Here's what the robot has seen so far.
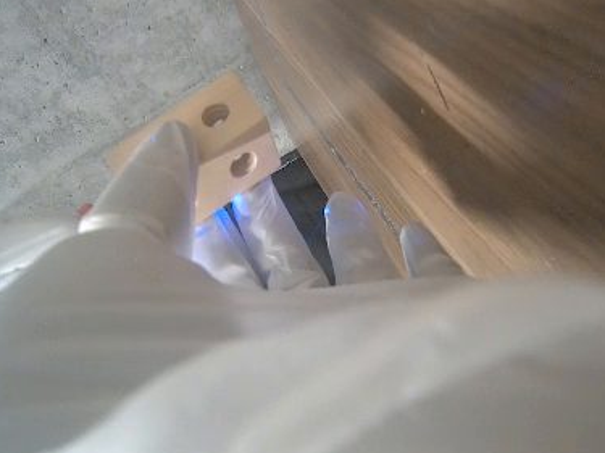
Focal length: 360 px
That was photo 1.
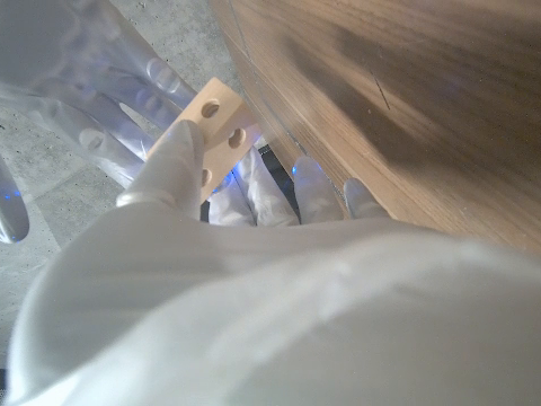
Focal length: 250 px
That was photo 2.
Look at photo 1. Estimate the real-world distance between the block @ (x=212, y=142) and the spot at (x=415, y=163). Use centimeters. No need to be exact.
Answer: Best guess: 15 centimeters.
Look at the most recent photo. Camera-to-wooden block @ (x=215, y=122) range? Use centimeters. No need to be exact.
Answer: 13 centimeters or so.
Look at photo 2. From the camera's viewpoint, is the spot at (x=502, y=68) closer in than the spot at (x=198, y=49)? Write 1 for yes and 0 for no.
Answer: 1
